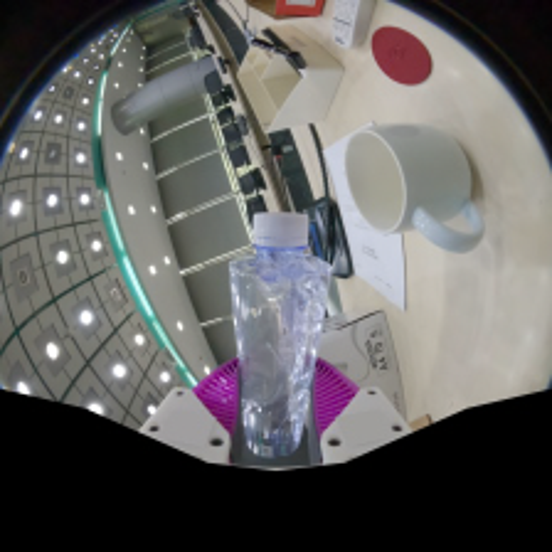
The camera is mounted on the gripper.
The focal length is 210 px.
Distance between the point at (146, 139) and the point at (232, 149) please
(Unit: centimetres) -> 266
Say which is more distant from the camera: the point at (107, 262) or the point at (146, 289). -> point at (146, 289)
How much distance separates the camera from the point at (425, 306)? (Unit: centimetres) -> 25
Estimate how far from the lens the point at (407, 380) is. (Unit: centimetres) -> 34
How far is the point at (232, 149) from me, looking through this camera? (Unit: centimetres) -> 459
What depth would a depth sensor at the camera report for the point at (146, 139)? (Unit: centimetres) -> 421
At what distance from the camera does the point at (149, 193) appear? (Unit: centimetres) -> 410
